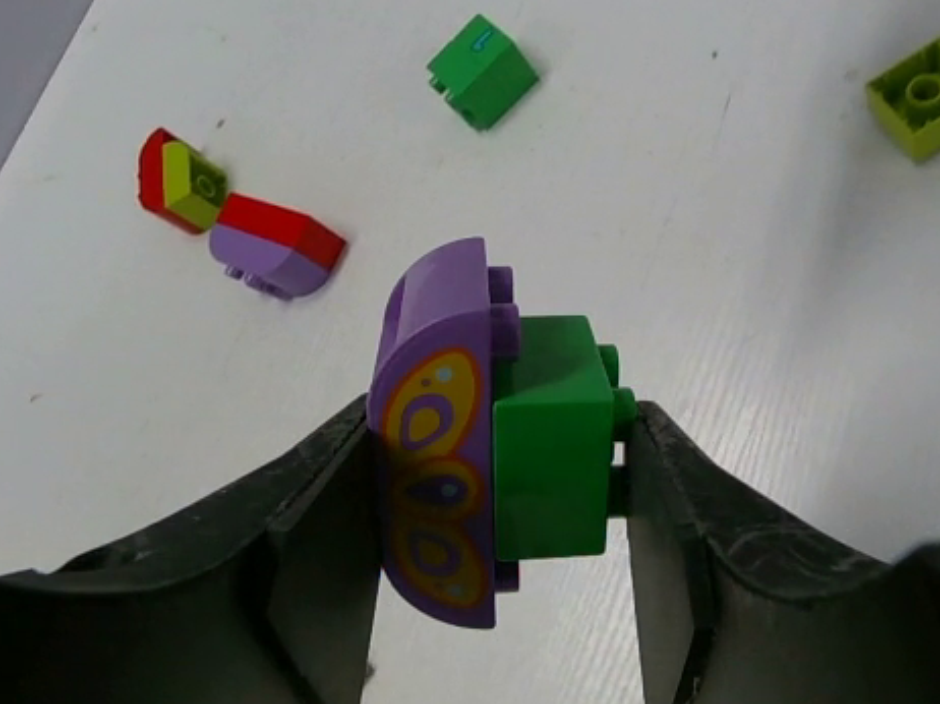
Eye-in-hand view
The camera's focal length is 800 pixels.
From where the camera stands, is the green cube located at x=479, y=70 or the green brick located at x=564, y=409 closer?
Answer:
The green brick
